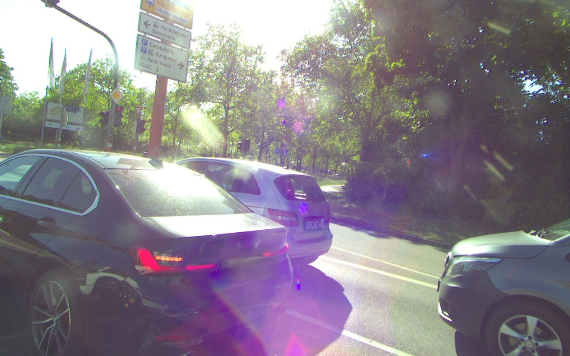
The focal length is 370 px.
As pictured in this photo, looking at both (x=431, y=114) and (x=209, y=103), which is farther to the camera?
(x=209, y=103)

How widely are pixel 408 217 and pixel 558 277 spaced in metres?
11.2

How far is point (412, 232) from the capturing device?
11.8 metres

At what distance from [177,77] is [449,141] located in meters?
10.1

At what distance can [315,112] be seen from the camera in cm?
2996

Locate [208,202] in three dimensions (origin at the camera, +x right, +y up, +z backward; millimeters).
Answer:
(-649, -203, -3169)

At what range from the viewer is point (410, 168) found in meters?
16.7

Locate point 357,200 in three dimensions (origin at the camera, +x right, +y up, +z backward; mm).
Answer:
(3514, -1068, -17911)

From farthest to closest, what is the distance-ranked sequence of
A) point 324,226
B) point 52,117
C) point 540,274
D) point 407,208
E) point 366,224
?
1. point 52,117
2. point 407,208
3. point 366,224
4. point 324,226
5. point 540,274

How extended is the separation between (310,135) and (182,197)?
28009 mm

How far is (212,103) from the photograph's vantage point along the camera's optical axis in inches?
1516

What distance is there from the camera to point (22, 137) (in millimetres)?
58987

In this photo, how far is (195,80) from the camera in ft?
111

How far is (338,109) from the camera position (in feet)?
91.9

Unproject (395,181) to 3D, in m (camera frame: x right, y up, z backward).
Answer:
(4.55, -0.12, -15.21)

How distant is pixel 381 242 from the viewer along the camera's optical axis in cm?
1018

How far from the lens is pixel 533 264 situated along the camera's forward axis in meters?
3.33

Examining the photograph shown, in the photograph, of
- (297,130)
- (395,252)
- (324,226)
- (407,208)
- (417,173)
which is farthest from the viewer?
(297,130)

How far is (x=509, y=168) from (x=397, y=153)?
884 centimetres

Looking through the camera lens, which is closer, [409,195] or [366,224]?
[366,224]

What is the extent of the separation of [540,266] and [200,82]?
33735 mm

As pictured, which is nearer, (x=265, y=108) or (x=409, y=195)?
(x=409, y=195)

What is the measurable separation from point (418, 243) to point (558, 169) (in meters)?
6.30
